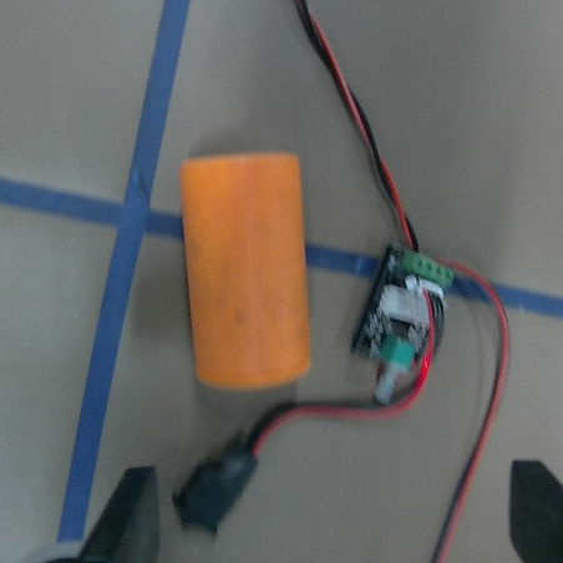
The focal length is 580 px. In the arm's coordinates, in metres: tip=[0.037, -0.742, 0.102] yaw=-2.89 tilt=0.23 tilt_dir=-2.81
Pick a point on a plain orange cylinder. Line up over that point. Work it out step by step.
Plain orange cylinder: at (246, 269)
Going straight down, the gripper lands at: (264, 382)
Offset right in the image ≈ -0.011 m
Offset up in the image ≈ 0.052 m
Image right, in the arm's axes = (cos(yaw), sin(yaw)) = (cos(-2.89), sin(-2.89)) = (-0.969, -0.249)
Image up, in the arm's axes = (-sin(yaw), cos(yaw)) = (0.249, -0.969)
Move = offset right × image right + offset up × image up = -0.011 × (-0.969, -0.249) + 0.052 × (0.249, -0.969) = (0.024, -0.048) m
New position = tip + move = (0.037, -0.742) + (0.024, -0.048) = (0.061, -0.790) m
Distance to move = √(0.024² + (-0.048)²) = 0.054 m
Already lined up (within 0.02 m)? 0.054 ≥ 0.02, so no
